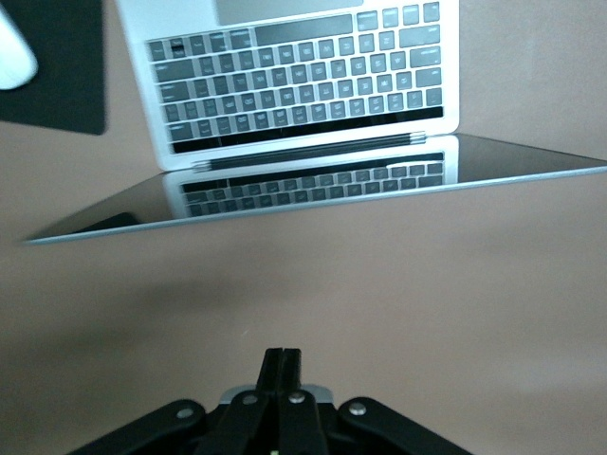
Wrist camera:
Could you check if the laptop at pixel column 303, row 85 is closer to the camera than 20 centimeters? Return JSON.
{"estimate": false}

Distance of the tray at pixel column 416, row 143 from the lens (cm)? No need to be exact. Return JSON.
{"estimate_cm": null}

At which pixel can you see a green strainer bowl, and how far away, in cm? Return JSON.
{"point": null, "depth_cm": null}

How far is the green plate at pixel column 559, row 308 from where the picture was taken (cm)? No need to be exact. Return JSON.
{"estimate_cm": null}

